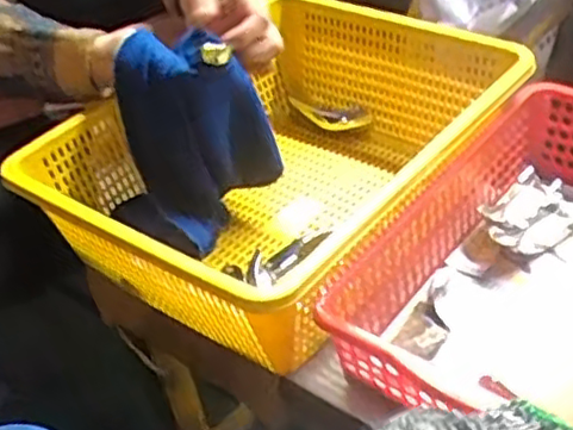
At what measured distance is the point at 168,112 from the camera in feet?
2.033

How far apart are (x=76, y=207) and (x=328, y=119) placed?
0.330 m

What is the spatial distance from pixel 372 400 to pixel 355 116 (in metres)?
0.352

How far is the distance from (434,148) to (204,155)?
205mm

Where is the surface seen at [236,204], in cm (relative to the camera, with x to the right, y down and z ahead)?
(-4.8, -1.0, 75.2)

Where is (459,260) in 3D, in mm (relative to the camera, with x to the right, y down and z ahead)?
(153, 40, 686)

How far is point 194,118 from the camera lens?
0.642 meters

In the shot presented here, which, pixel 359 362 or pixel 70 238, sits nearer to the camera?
pixel 359 362

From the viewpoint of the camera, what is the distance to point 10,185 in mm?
632

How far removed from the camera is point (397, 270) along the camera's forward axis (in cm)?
62.1

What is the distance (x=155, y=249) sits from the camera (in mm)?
553

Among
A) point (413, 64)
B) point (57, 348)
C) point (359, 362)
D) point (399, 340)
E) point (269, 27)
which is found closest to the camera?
point (359, 362)

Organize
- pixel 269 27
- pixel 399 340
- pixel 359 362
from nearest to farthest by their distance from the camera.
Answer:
pixel 359 362
pixel 399 340
pixel 269 27

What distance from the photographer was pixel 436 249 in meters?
0.669

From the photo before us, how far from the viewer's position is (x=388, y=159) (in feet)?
2.613

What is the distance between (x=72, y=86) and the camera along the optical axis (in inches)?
27.42

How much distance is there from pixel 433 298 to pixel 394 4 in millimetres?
398

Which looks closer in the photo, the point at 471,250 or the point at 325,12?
the point at 471,250

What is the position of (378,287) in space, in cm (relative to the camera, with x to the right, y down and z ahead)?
(7.2, 5.7, 60.5)

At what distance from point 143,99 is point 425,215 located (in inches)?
9.45

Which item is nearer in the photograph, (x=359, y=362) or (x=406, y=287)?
(x=359, y=362)

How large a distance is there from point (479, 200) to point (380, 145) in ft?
0.476

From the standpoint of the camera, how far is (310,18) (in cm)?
83.7
